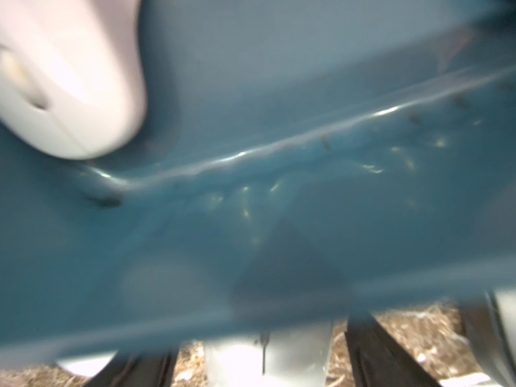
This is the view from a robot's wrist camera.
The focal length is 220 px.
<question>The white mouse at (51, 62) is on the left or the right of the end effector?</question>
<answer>Left.</answer>
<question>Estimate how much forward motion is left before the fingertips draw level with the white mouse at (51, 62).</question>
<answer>~0.5 cm.</answer>
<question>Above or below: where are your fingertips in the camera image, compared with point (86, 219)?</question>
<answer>Below.</answer>
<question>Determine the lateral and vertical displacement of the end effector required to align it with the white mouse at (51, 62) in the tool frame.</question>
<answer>5.7 cm left, 9.1 cm up.</answer>
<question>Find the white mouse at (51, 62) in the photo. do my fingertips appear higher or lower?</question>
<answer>Lower.</answer>
